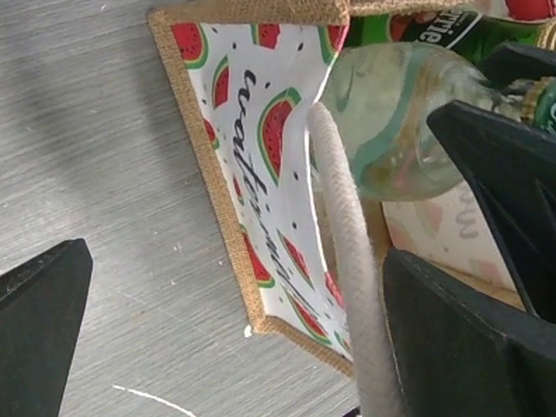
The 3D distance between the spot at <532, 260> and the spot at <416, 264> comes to 7 cm.
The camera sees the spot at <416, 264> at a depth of 13 cm.
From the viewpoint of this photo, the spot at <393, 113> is 21 cm away.
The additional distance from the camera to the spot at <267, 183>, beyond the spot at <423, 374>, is 15 cm.
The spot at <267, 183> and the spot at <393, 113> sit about 8 cm from each other.
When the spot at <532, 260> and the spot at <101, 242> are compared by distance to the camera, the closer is the spot at <532, 260>.
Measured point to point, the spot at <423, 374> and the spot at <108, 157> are 24 cm apart.
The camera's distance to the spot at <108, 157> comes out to 31 cm.
